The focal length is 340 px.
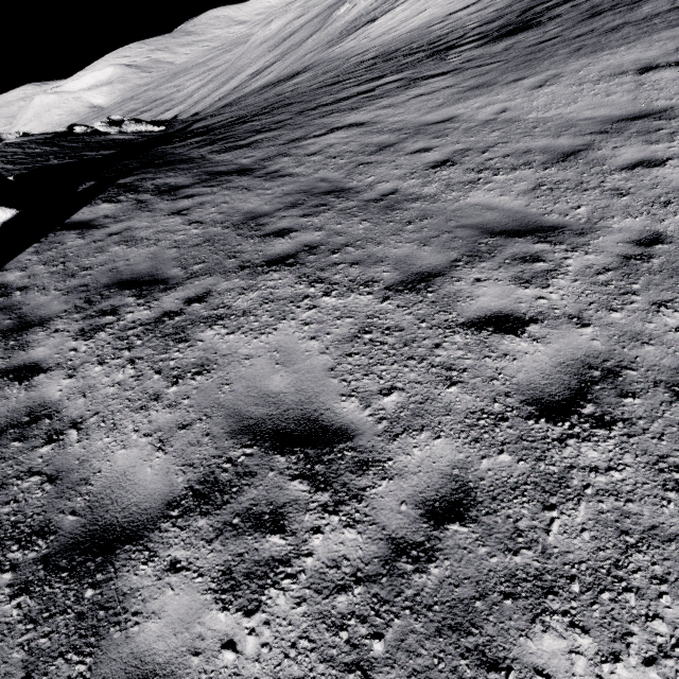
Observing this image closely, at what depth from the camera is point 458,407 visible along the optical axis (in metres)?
3.05

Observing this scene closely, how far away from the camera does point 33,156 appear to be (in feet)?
55.1

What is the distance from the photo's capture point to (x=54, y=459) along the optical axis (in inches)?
134

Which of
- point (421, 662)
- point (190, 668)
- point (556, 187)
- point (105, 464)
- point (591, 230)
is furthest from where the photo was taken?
point (556, 187)

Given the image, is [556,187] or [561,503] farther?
[556,187]

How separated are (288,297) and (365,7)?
4688 cm

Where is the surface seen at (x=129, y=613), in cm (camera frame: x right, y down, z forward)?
(-149, 194, 241)

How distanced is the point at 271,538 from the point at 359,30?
40.6 metres

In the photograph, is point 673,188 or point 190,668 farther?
point 673,188

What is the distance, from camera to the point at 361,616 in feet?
7.14

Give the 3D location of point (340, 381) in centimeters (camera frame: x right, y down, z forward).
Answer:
(1, 43, 347)

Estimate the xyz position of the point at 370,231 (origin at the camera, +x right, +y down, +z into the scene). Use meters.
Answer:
(0.51, -1.75, 5.53)

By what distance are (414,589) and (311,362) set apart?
218 cm

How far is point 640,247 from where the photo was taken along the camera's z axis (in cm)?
405

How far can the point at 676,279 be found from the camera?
11.8ft

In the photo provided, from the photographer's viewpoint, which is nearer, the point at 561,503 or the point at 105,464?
the point at 561,503

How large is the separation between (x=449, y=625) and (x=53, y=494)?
3.48 metres

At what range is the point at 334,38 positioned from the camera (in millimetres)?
33719

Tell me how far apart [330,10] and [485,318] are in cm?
7052

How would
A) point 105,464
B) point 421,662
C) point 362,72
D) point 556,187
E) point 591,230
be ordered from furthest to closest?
point 362,72 > point 556,187 > point 591,230 > point 105,464 > point 421,662

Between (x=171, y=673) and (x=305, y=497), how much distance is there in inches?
51.0

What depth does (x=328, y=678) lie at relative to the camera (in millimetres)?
2010

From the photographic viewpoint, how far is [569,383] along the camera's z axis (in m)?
3.02
